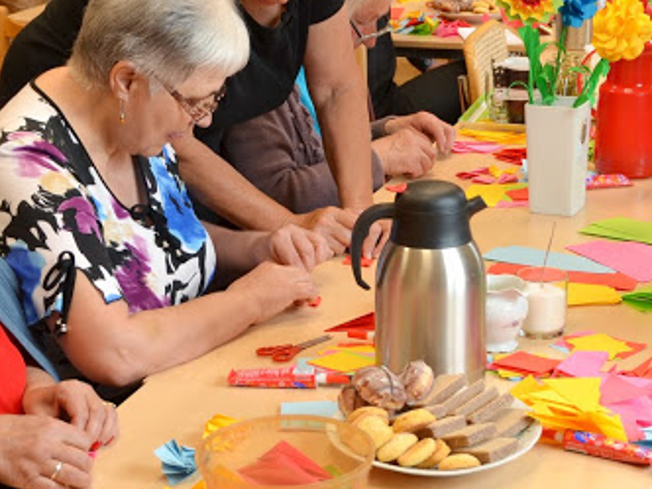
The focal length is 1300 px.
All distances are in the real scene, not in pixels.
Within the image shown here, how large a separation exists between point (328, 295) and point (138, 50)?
0.53 m

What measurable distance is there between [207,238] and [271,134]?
65 centimetres

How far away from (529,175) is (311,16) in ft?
2.13

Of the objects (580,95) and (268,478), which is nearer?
(268,478)

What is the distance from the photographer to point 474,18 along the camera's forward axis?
5.11 metres

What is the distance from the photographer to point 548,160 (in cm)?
259

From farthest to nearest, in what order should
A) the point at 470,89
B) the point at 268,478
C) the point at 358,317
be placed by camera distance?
1. the point at 470,89
2. the point at 358,317
3. the point at 268,478

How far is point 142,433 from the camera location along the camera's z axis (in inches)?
68.8

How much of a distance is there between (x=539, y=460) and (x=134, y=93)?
92 centimetres

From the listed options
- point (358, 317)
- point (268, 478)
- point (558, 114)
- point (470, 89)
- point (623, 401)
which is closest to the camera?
point (268, 478)

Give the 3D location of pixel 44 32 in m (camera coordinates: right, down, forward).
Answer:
(-0.58, -0.44, 2.74)

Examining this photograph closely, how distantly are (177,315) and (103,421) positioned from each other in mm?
326

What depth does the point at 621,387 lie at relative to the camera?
1.80 m

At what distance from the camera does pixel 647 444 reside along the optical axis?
64.5 inches

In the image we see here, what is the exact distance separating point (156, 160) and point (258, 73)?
55 cm

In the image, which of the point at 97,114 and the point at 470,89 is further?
the point at 470,89

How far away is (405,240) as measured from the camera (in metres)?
1.75

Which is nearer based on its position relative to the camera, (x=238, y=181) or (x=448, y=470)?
(x=448, y=470)

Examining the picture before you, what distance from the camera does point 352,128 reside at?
3080 mm

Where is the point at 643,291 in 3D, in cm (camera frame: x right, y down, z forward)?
(53, 8, 216)

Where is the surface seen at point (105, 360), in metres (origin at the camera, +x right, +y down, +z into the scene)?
(-0.33, 0.17, 1.96)

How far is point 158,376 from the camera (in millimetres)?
1949

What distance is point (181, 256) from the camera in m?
2.35
